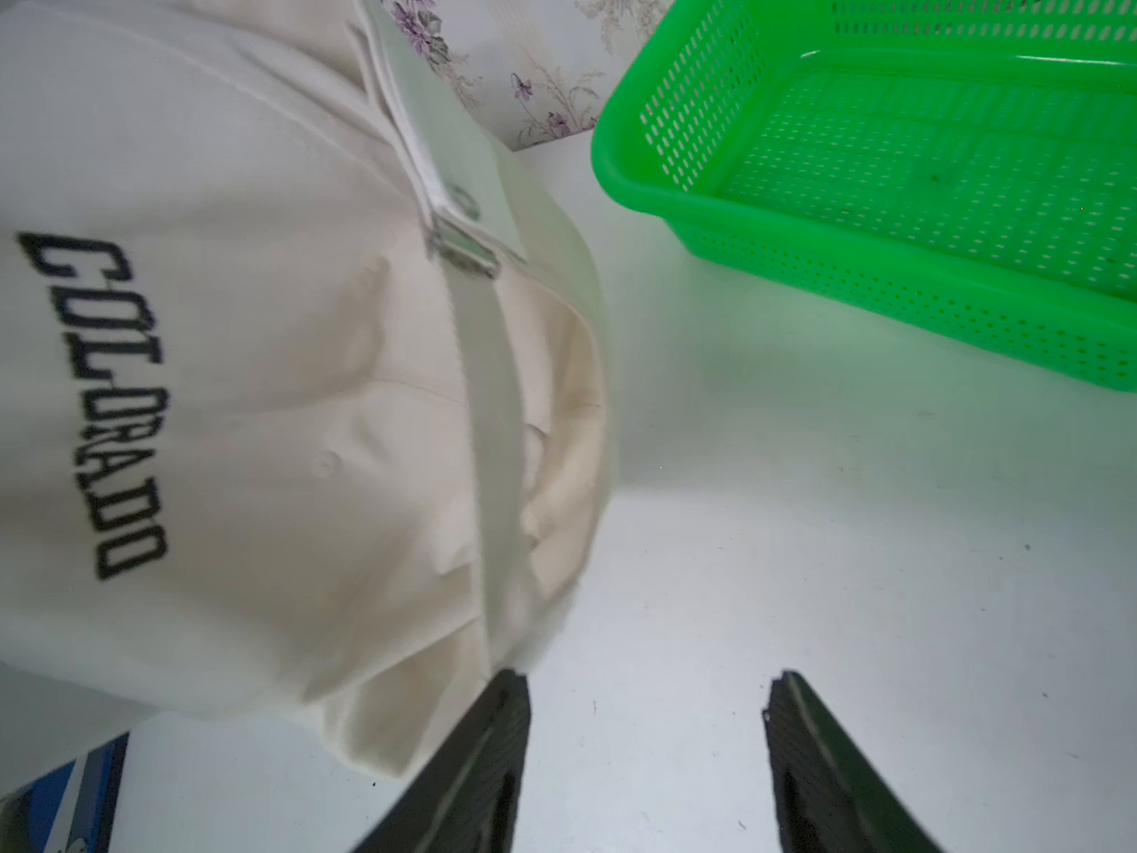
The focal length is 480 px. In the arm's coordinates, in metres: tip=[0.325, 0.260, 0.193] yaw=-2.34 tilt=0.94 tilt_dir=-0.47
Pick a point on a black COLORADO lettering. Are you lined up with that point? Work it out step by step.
Black COLORADO lettering: at (99, 399)
Going straight down, the gripper lands at: (771, 671)
Offset right in the image ~ -0.135 m
Offset up in the image ~ 0.063 m
Image right, in the arm's axes = (cos(yaw), sin(yaw)) = (cos(-2.34), sin(-2.34)) = (-0.696, -0.718)
Image up, in the arm's axes = (-sin(yaw), cos(yaw)) = (0.718, -0.696)
Move = offset right * image right + offset up * image up = -0.135 * (-0.696, -0.718) + 0.063 * (0.718, -0.696) = (0.139, 0.053) m
New position = tip + move = (0.325, 0.260) + (0.139, 0.053) = (0.464, 0.313) m
Distance to move = sqrt(0.139**2 + 0.053**2) = 0.149 m
Lined up (within 0.02 m)? 0.149 >= 0.02, so no
